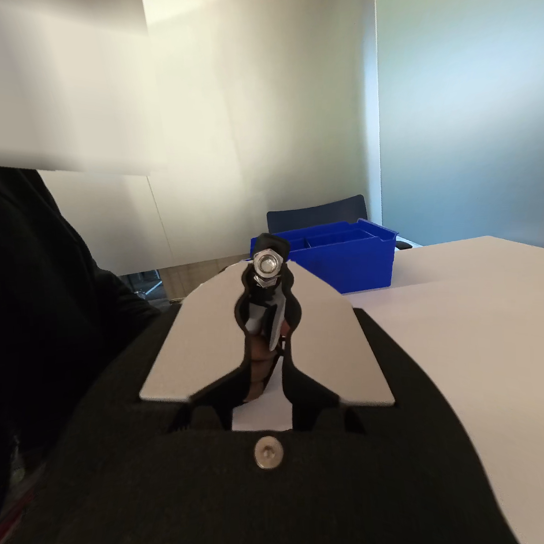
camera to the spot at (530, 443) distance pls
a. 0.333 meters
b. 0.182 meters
b
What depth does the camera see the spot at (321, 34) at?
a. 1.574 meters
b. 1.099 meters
b
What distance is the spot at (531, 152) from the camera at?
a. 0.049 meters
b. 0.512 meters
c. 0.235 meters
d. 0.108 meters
b
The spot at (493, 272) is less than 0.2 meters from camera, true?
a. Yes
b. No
b
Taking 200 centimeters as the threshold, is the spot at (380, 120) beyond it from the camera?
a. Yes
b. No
b
